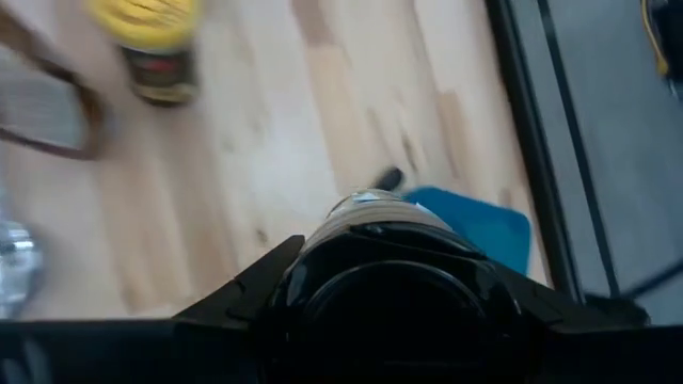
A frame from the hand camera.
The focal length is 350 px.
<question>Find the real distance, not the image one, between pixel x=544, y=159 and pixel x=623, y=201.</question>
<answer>Approximately 78.8 inches</answer>
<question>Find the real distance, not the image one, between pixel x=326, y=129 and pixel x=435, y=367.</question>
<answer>Approximately 10.3 inches</answer>
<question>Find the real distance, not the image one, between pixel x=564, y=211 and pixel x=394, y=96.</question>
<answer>Approximately 9.2 inches</answer>
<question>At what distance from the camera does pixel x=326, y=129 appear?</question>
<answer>Approximately 12.0 inches</answer>
